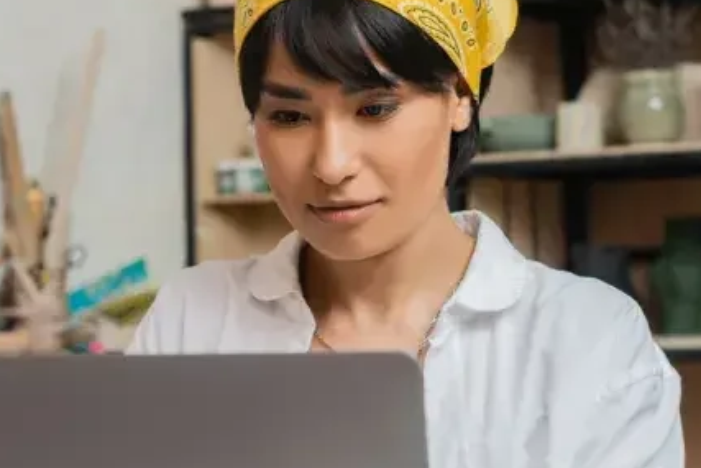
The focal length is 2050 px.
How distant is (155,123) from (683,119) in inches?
43.9

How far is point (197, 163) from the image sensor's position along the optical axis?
14.4 ft

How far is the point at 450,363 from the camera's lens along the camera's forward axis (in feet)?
5.53

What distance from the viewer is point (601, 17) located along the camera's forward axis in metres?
4.42

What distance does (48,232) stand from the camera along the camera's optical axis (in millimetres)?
3948

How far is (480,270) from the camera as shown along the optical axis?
5.62 ft

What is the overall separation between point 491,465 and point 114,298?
2407 millimetres

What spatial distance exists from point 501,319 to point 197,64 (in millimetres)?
2762

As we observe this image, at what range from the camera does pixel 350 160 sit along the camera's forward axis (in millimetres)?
1570

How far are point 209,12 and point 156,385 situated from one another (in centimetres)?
324

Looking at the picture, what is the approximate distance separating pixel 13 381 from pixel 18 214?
277 cm

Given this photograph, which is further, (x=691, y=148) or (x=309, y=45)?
(x=691, y=148)

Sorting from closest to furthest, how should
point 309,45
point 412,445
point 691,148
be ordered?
1. point 412,445
2. point 309,45
3. point 691,148

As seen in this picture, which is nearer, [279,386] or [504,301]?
[279,386]

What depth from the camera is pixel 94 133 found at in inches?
164

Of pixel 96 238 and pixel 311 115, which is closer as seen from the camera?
pixel 311 115

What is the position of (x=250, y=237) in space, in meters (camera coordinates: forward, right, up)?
(4.50, -0.22, -0.01)

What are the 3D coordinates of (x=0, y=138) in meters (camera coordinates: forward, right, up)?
(3.91, -0.66, 0.18)

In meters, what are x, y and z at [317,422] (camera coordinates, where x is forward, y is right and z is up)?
(1.10, -0.02, -0.10)

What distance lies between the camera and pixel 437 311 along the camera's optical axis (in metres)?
1.74

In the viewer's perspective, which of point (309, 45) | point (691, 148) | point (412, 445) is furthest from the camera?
point (691, 148)

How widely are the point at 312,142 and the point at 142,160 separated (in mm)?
2740

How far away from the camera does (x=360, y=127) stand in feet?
5.19
